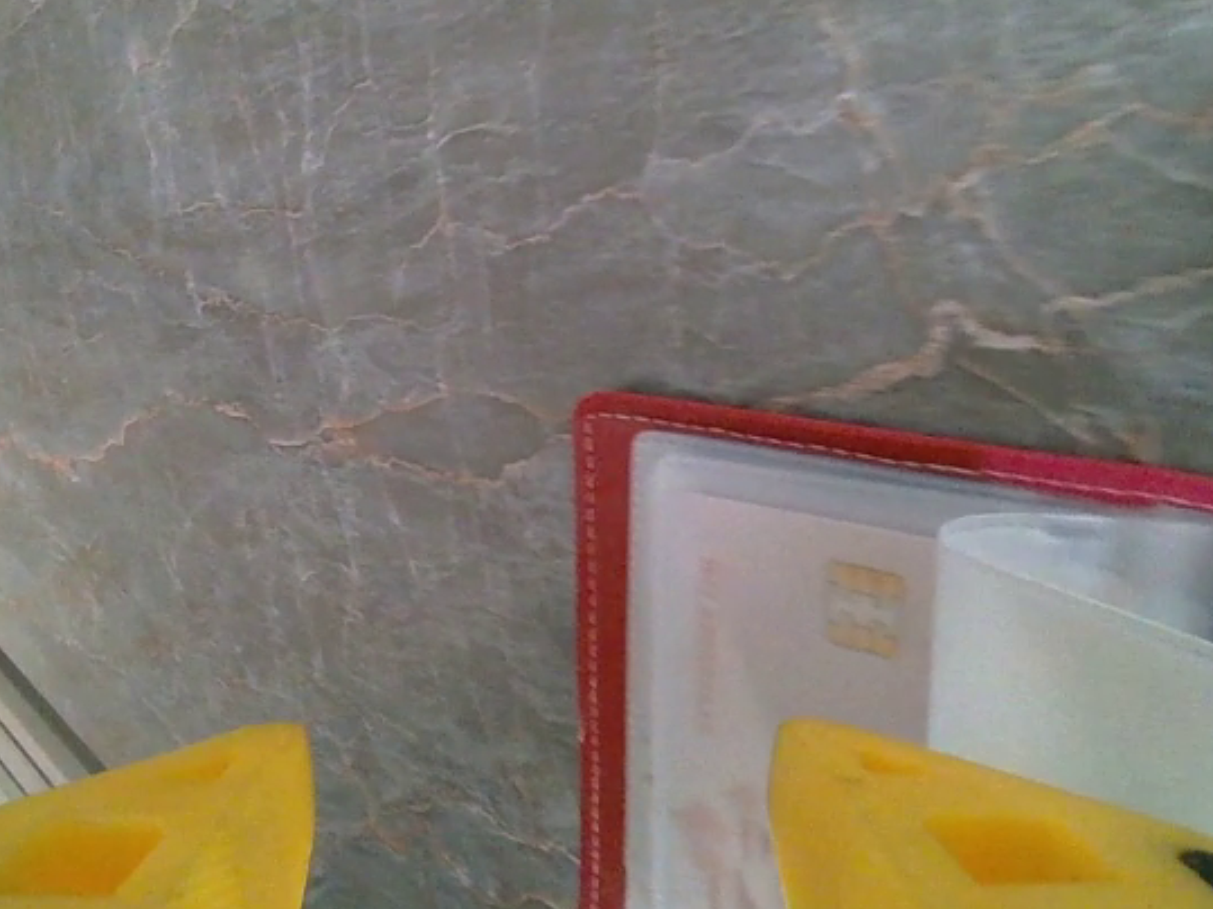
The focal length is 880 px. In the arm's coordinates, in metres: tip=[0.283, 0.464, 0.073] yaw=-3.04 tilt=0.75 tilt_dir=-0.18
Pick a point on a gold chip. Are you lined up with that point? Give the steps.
Gold chip: pixel (854, 606)
Going straight down, the gripper lands at: (764, 604)
Offset right in the picture ≈ 0.012 m
Offset up in the picture ≈ 0.004 m
Picture right, in the arm's axes = (cos(yaw), sin(yaw)) = (cos(-3.04), sin(-3.04)) = (-0.995, -0.101)
Picture up, in the arm's axes = (-sin(yaw), cos(yaw)) = (0.101, -0.995)
Move = offset right * picture right + offset up * picture up = 0.012 * (-0.995, -0.101) + 0.004 * (0.101, -0.995) = (-0.012, -0.005) m
Target = tip + move = (0.283, 0.464) + (-0.012, -0.005) = (0.271, 0.459) m
Length of the move = sqrt((-0.012)^2 + (-0.005)^2) = 0.013 m
Lined up (within 0.02 m)? 0.013 < 0.02, so yes
